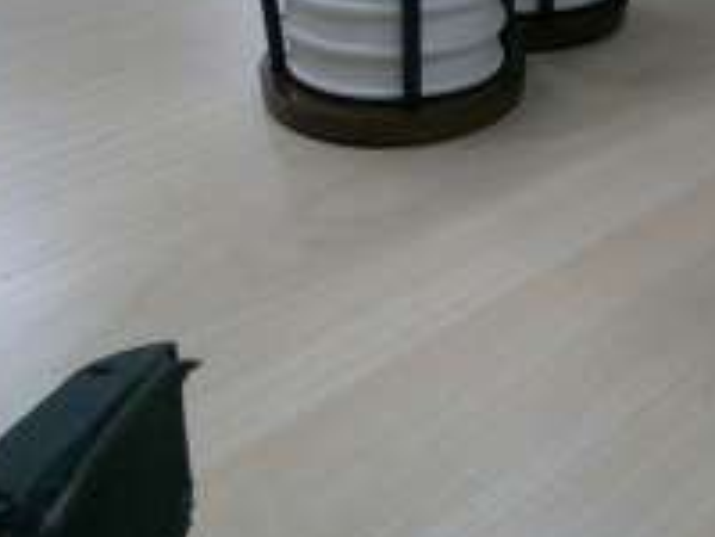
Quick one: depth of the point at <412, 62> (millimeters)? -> About 270 mm.
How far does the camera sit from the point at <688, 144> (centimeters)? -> Somewhere near 27.6 cm.
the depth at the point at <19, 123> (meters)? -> 0.324 m from the camera.
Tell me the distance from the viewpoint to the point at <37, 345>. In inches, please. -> Maybe 8.5 in.
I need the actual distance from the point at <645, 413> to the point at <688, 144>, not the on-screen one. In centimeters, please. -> Straight line: 13.6 cm.
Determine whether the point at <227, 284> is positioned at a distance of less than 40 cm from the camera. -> Yes.
